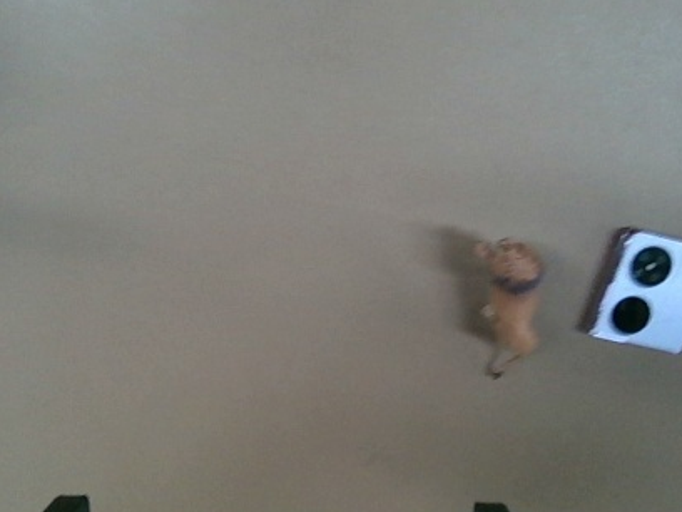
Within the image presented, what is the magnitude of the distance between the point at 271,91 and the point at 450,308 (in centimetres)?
20.9

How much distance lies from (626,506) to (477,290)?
245mm

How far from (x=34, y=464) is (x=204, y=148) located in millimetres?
306

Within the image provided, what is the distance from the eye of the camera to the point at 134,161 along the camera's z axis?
464 mm

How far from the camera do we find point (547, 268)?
0.494 metres

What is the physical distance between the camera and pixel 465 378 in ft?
1.697

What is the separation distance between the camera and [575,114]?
1.522ft

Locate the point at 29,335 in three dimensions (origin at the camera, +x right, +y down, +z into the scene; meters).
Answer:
(-0.244, 0.062, 0.496)

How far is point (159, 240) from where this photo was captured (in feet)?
1.573

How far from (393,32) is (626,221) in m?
0.219

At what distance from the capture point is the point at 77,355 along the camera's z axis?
0.502 m

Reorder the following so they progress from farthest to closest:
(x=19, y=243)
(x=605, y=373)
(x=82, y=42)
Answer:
(x=605, y=373) > (x=19, y=243) > (x=82, y=42)

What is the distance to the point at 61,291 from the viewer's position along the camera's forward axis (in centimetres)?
48.8

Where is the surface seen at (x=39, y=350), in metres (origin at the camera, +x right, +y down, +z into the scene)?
(-0.239, 0.075, 0.500)

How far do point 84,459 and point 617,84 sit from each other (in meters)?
0.503

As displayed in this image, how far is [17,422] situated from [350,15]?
40.9 cm

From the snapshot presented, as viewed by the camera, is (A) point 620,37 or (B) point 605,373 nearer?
(A) point 620,37

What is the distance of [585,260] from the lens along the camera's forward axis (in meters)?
0.493

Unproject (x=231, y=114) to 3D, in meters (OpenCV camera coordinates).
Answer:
(-0.077, -0.098, 0.457)

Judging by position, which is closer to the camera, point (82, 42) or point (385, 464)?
point (82, 42)

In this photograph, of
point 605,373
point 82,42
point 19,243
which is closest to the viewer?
point 82,42

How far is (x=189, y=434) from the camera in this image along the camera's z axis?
524 mm
